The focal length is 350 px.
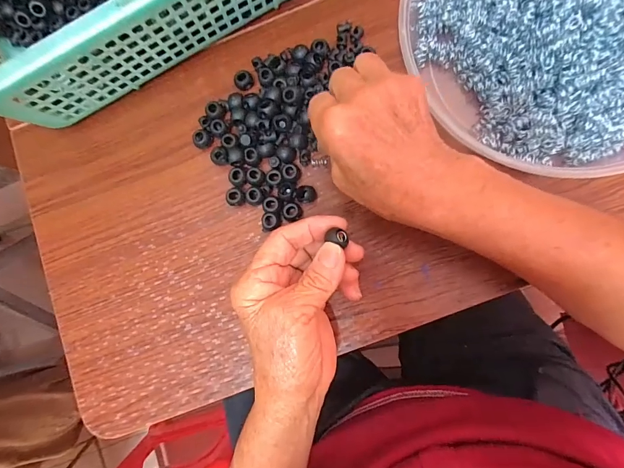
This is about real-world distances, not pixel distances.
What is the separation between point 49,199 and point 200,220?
14.2 centimetres

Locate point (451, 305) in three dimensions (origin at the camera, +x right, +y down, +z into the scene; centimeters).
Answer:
(10.6, 5.4, 26.3)

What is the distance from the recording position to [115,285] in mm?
296

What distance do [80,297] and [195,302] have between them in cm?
9.8

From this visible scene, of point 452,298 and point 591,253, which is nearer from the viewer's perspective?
point 591,253

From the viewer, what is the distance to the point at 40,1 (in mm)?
316

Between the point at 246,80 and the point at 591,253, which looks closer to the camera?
the point at 591,253

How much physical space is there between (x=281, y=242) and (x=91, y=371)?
7.94 inches

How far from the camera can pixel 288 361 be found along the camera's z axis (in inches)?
7.99

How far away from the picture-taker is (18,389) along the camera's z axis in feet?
1.569

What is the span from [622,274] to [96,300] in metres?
0.364

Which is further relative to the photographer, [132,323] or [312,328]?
[132,323]

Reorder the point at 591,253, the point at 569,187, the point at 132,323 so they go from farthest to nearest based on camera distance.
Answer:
1. the point at 132,323
2. the point at 569,187
3. the point at 591,253

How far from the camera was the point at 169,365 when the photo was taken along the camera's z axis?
0.282 m

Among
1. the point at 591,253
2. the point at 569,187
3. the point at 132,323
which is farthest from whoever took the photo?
the point at 132,323

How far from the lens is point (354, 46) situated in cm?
29.0

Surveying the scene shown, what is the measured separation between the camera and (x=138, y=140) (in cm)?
31.6

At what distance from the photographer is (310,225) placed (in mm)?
228

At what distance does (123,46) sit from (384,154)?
20.6cm

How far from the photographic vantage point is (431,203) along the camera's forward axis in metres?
0.197

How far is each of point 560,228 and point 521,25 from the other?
159 millimetres

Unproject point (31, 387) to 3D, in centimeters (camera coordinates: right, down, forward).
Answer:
(-39.1, 21.4, 49.3)

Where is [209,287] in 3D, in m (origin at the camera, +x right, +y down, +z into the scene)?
(-0.083, 0.043, 0.284)
